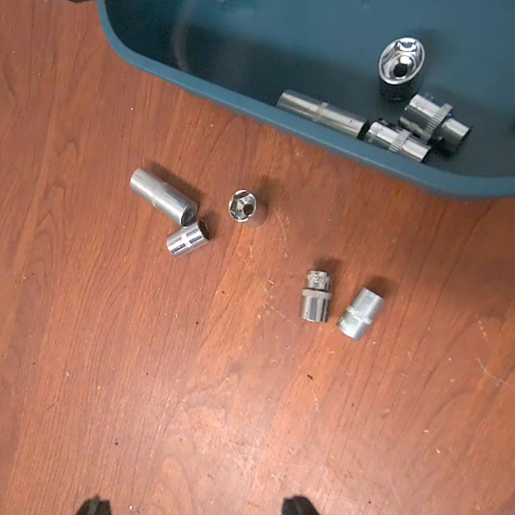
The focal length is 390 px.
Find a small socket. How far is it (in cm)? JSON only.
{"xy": [245, 206], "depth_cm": 22.6}
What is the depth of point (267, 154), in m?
0.232
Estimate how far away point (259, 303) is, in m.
0.235
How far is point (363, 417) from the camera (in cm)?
20.9
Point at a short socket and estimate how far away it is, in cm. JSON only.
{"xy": [363, 311], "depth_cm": 19.8}
